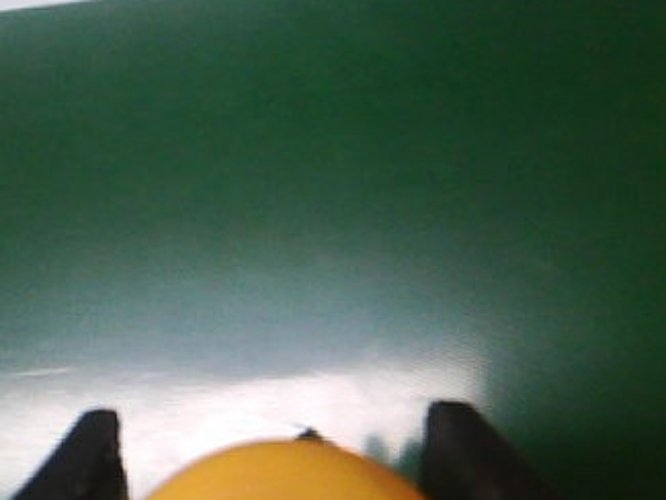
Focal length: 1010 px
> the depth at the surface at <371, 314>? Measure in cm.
23.3 cm.
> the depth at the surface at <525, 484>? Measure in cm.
9.6 cm.
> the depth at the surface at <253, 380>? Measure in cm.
23.5 cm.
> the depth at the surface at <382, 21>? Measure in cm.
24.5 cm.
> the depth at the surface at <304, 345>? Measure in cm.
23.4 cm.
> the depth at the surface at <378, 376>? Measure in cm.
23.0 cm.
